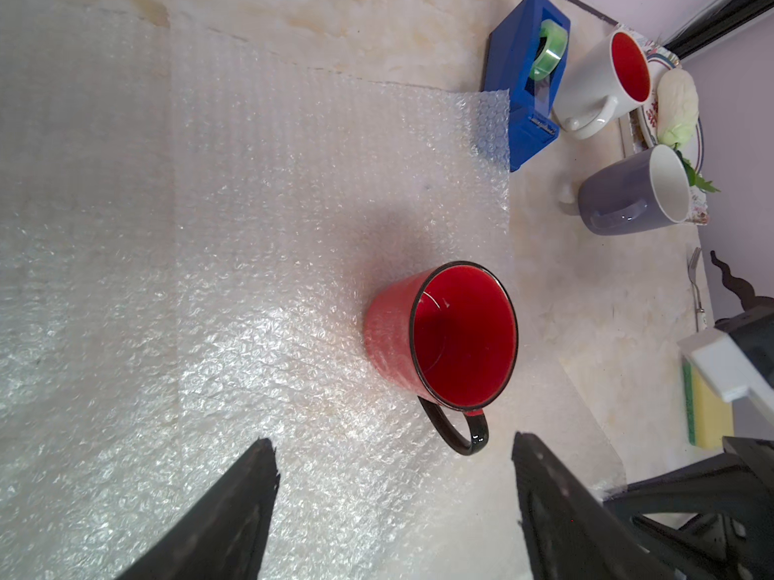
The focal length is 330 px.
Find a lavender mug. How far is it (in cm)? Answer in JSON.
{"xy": [634, 197], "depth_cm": 36.4}
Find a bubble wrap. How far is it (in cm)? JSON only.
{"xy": [174, 199], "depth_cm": 21.8}
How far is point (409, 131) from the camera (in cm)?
31.8
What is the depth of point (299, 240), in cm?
25.5
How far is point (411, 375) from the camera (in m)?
0.203
